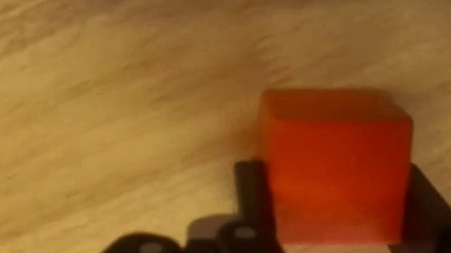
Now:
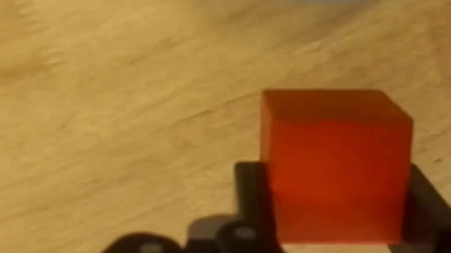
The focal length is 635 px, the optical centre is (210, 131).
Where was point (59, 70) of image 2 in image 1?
hidden
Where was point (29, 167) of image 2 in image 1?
hidden
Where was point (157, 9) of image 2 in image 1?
[434, 47]
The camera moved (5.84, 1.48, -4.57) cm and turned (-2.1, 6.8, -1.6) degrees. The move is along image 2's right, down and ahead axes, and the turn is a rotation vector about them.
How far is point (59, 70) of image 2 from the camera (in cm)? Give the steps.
In image 1: hidden, so can't triangulate
Depth by eye ≈ 22.2 cm
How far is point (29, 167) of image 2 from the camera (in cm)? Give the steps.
In image 1: hidden, so can't triangulate
Depth by eye ≈ 23.3 cm
